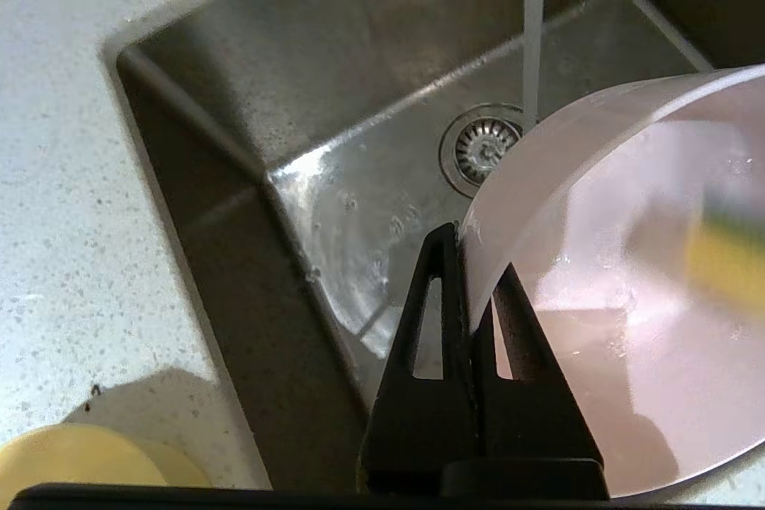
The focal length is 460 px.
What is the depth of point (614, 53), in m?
0.50
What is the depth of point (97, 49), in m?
0.32
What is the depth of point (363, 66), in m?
0.46
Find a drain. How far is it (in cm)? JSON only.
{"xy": [482, 133], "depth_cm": 51.2}
